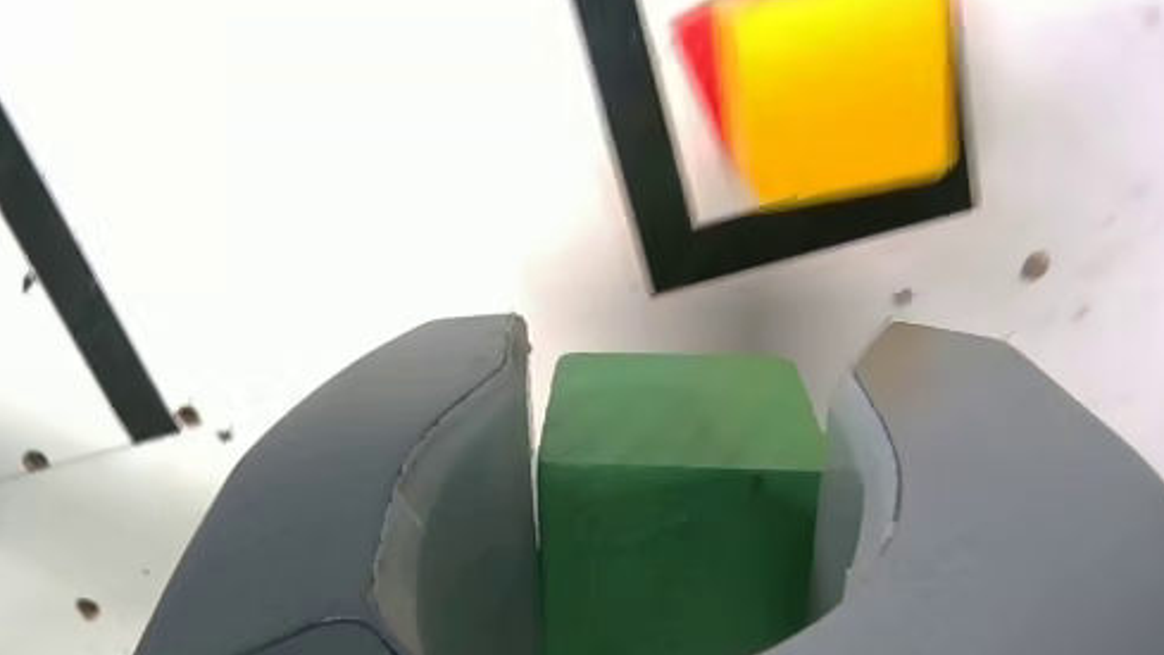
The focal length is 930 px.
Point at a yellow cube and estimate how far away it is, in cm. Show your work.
Location: (834, 67)
Endpoints: (722, 100), (952, 65)
Apparent size = √((952 − 722)² + (100 − 65)²) = 233 px
True size ≈ 4.4 cm
Depth = focal length × true size ÷ apparent size = 930 × 4.4 ÷ 233 = 17.6 cm
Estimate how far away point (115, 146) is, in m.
0.280
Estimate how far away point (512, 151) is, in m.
0.272
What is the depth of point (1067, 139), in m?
0.257
